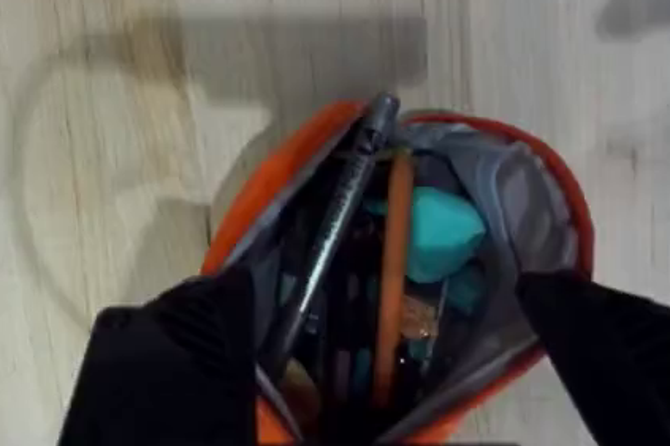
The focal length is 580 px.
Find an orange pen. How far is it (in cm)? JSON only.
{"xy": [396, 269], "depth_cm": 24.7}
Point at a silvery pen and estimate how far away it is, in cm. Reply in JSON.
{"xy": [331, 238], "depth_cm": 25.0}
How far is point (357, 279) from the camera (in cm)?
25.7
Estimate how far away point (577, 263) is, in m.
0.202
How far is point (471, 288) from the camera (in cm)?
25.5
